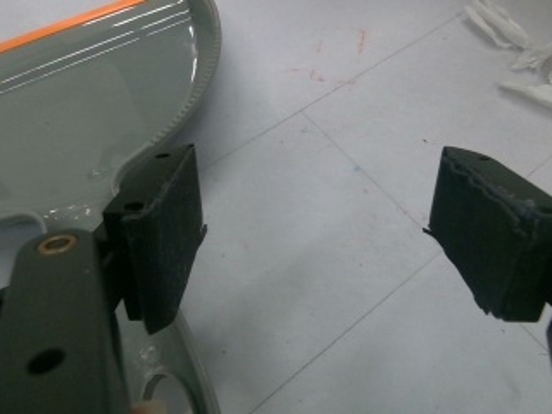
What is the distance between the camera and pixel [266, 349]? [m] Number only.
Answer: 0.130
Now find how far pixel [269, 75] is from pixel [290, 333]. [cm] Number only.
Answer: 12.9
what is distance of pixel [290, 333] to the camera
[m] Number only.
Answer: 0.132
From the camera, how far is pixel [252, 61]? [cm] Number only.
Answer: 19.9
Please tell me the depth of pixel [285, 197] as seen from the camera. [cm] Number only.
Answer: 15.9
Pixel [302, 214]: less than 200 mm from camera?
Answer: Yes.
